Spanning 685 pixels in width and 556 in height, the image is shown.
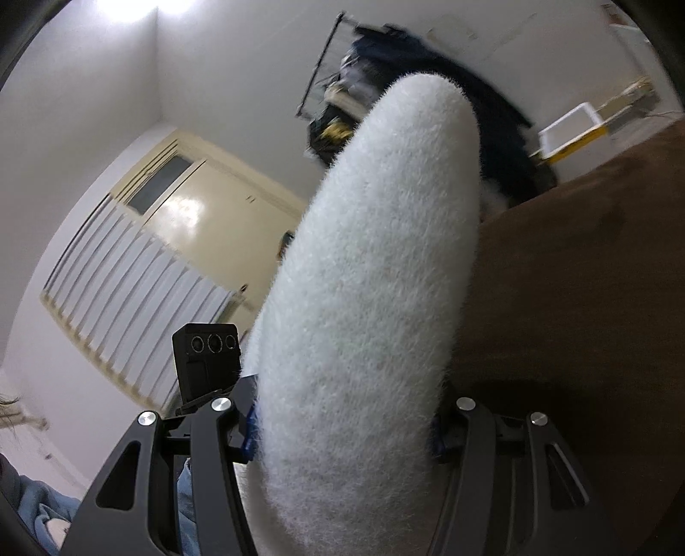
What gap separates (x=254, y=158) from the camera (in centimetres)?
181.8

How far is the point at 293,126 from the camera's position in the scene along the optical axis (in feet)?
4.72

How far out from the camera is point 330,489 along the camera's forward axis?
2.54 inches

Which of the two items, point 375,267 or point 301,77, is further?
point 301,77

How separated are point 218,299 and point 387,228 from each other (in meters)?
1.66

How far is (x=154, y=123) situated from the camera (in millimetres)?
1701

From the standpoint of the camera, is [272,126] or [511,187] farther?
[272,126]

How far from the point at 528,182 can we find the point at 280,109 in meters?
1.42

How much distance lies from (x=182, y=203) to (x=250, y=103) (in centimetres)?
89.1

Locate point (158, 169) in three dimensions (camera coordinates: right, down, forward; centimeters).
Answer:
(-156.3, -98.0, 169.0)

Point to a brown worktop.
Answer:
[578, 300]

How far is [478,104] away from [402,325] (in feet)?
2.92

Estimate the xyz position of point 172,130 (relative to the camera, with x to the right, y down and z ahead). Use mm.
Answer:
(-1580, -1440, 1770)

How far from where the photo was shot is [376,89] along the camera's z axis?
25.70 inches

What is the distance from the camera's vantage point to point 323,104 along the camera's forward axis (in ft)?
3.17

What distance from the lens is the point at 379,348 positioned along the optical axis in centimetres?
7.3

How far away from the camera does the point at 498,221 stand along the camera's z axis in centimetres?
44.9

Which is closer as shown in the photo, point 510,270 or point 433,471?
point 433,471
